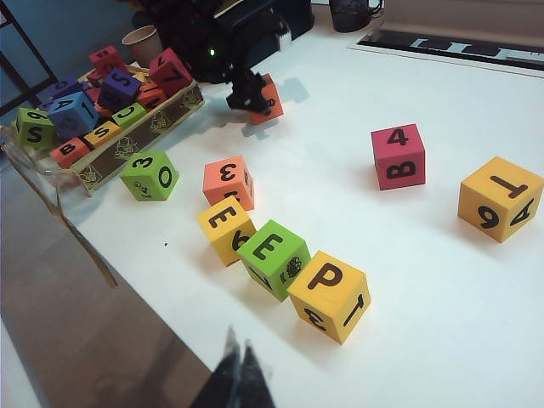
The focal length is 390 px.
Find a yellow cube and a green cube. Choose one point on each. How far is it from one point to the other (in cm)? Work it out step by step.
Yellow cube: pixel (499, 195), depth ≈ 35.0 cm
Green cube: pixel (274, 254), depth ≈ 37.2 cm
Offset in the image plane ≈ 21.0 cm
Depth offset = 37.2 − 35.0 = 2.2 cm
Total distance = √(offset in the image plane² + depth offset²) = √(21.0² + 2.2²) = 21.1 cm
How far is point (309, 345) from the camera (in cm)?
35.4
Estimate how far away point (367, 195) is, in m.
0.46
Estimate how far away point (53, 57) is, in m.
2.63
